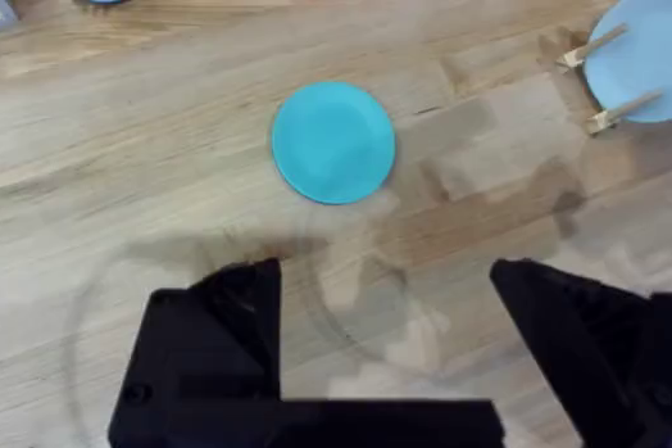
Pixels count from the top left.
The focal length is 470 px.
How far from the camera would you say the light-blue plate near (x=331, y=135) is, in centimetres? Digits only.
43.2
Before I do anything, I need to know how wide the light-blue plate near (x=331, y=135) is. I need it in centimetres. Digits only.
11.7
